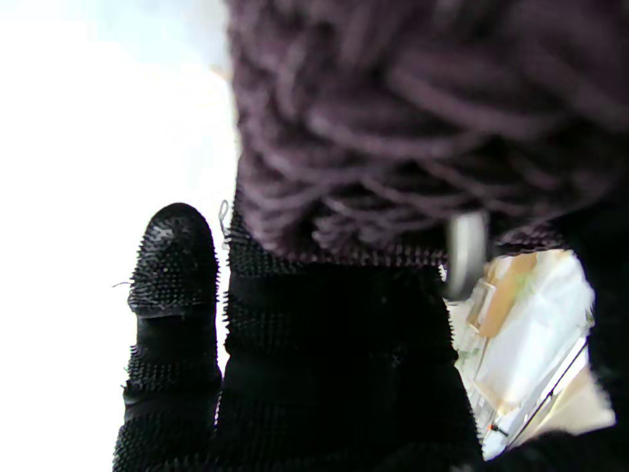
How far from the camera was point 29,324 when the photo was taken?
15.75 inches

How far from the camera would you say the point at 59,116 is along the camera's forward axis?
380 millimetres

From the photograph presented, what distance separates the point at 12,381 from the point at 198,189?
0.286m

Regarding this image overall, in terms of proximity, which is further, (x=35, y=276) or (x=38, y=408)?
(x=38, y=408)

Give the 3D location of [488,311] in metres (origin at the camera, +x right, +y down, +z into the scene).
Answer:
(0.487, 0.210, 0.966)

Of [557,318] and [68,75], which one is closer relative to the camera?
[68,75]

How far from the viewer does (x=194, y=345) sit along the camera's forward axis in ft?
0.336

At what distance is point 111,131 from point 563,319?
133.8 cm

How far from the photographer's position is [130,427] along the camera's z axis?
9.2 centimetres

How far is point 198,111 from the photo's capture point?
0.430 meters

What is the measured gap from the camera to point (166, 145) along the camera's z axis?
16.62 inches

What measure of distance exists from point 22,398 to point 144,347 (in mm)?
447

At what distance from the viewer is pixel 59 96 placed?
377mm

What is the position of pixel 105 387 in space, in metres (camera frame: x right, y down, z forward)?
(-0.257, 0.187, 0.456)

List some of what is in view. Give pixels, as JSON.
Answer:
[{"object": "dark belt roll", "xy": [453, 112]}]

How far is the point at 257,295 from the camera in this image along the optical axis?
0.080 meters

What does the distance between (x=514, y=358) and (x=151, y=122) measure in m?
1.274

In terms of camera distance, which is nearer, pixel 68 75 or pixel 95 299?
pixel 68 75
